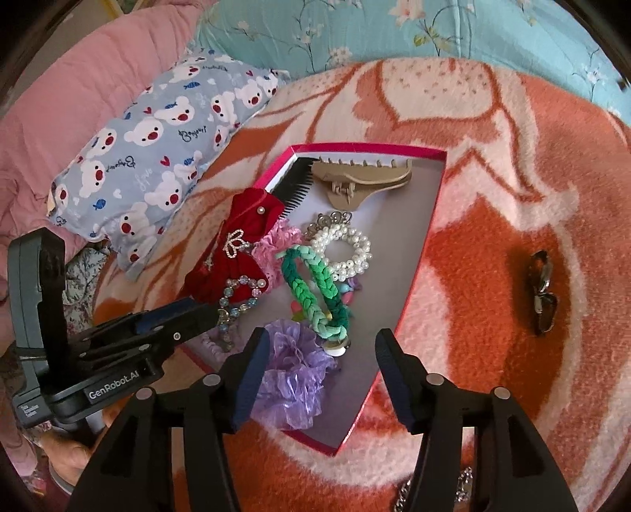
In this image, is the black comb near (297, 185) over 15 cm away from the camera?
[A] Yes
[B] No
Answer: [A]
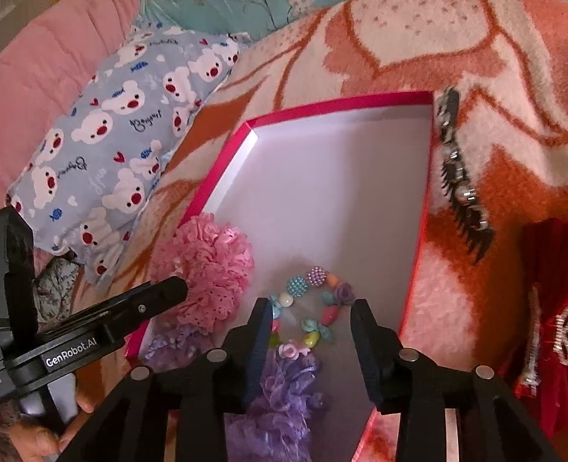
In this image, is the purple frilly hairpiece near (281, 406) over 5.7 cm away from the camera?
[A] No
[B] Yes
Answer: [B]
